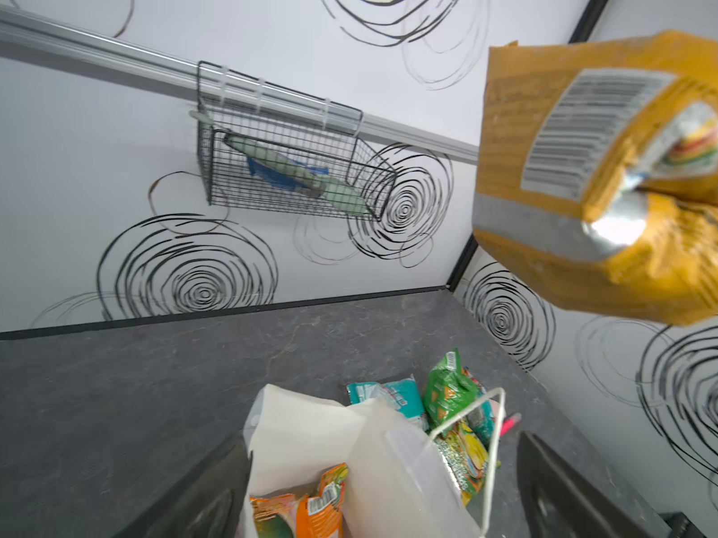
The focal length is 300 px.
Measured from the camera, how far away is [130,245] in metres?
0.57

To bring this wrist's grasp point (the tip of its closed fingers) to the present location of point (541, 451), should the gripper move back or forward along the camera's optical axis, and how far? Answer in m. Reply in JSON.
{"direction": "back", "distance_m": 0.017}

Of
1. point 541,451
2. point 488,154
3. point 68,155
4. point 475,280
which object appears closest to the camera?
point 541,451

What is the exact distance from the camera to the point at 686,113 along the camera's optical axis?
7.5 cm

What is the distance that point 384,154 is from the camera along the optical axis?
26.41 inches

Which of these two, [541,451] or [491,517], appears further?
[491,517]

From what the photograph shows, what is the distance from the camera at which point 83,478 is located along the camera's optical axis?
398 mm

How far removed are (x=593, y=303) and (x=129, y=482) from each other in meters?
0.54

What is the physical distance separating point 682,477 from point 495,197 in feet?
2.77

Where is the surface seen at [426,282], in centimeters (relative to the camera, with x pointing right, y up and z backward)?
(22.8, -4.4, -99.1)

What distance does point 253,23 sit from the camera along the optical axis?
454 mm

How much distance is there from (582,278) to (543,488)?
0.07 metres

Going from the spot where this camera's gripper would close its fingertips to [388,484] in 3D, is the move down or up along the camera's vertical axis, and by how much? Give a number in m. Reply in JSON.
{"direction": "down", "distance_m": 0.150}

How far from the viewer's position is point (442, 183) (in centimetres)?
79.2

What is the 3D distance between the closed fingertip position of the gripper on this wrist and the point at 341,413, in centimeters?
22.0

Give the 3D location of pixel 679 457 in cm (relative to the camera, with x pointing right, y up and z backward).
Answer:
(65.5, -36.0, -55.3)

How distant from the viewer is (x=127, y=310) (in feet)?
2.02

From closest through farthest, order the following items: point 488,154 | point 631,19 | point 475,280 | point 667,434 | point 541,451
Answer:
1. point 541,451
2. point 488,154
3. point 667,434
4. point 631,19
5. point 475,280

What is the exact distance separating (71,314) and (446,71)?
0.83 meters

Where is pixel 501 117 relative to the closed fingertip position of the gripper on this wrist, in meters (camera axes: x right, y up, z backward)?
(0.057, 0.116, -0.038)

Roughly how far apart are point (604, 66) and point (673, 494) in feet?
2.91

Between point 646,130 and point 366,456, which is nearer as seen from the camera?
point 646,130

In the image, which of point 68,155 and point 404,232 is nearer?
point 68,155

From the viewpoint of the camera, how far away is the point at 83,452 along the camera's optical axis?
0.42 metres

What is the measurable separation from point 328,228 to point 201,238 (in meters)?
0.26

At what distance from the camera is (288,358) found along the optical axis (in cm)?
61.4

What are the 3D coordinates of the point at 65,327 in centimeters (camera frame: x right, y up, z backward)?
(-50.7, -9.6, -56.8)
